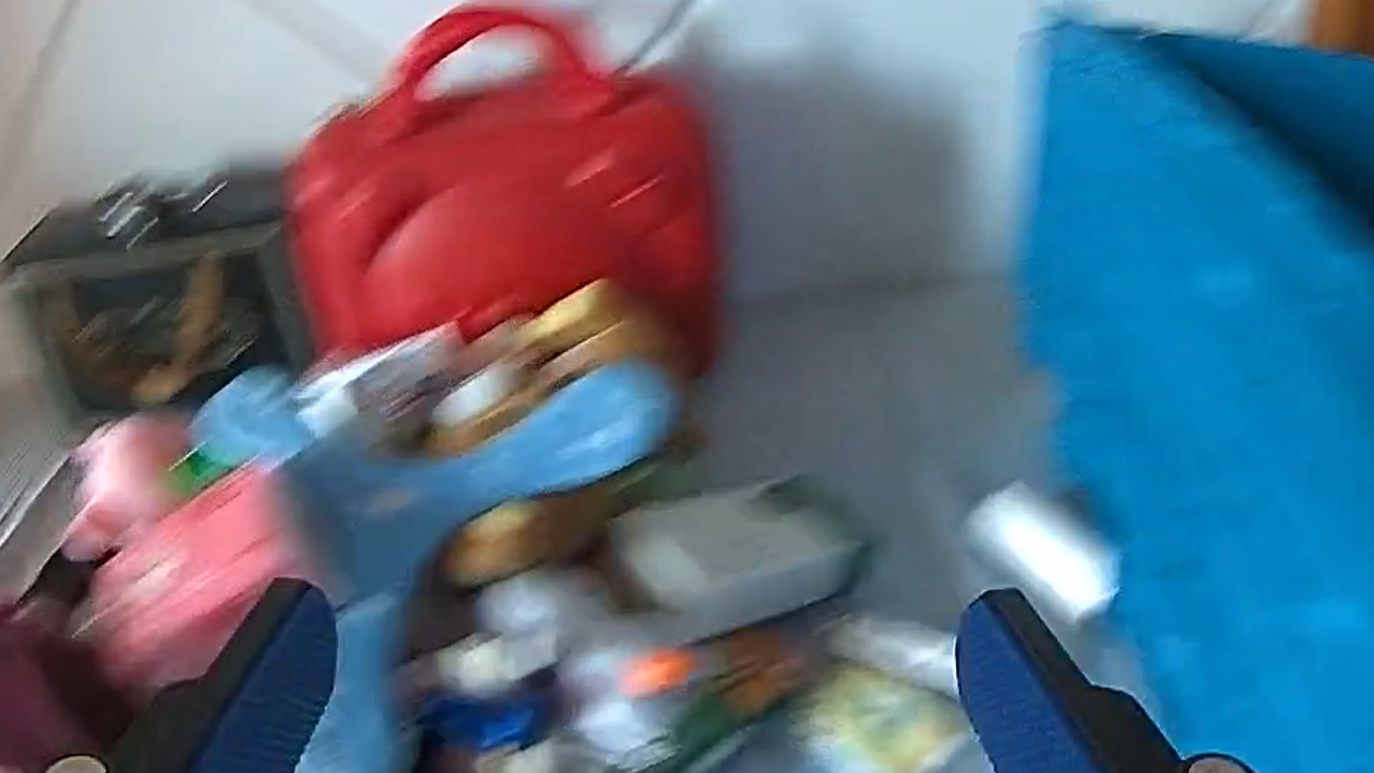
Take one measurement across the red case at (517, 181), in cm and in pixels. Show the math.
True size ≈ 28.4 cm
Edges: (291, 171), (711, 190)
Size in the image = sqrt((711 - 291)^2 + (190 - 171)^2) = 420 px
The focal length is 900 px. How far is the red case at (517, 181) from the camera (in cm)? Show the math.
Depth = focal length * true size / size in the image = 900 * 28.4 / 420 = 60.9 cm
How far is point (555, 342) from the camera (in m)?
0.500
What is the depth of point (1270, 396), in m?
0.274
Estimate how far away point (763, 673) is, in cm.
44.2
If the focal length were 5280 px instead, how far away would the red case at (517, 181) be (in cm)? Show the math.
Depth = focal length * true size / size in the image = 5280 * 28.4 / 420 = 357.0 cm
